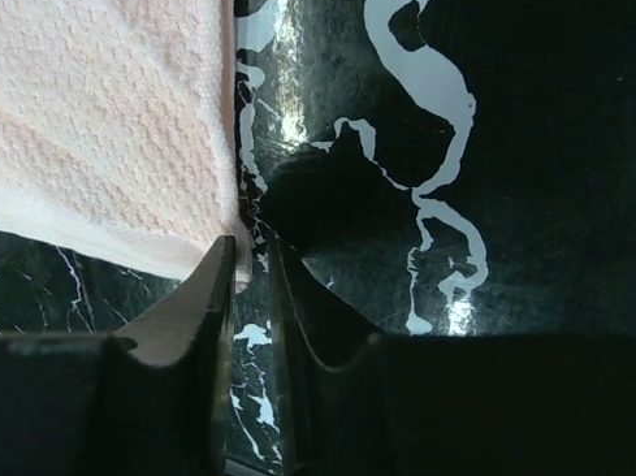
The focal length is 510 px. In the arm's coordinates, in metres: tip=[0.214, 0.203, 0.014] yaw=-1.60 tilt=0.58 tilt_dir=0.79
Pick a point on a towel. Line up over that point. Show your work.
Towel: pixel (37, 57)
Spot straight below the gripper: (259, 240)
Gap right in the image ≈ -0.066 m
Gap up in the image ≈ 0.050 m
Image right, in the arm's axes = (cos(yaw), sin(yaw)) = (cos(-1.60), sin(-1.60)) = (-0.029, -1.000)
Image up, in the arm's axes = (-sin(yaw), cos(yaw)) = (1.000, -0.029)
Move = gap right × image right + gap up × image up = -0.066 × (-0.029, -1.000) + 0.050 × (1.000, -0.029) = (0.052, 0.065) m
New position = tip + move = (0.214, 0.203) + (0.052, 0.065) = (0.266, 0.268) m
Distance to move = √(0.052² + 0.065²) = 0.083 m
Lined up already (within 0.02 m)? 0.083 ≥ 0.02, so no
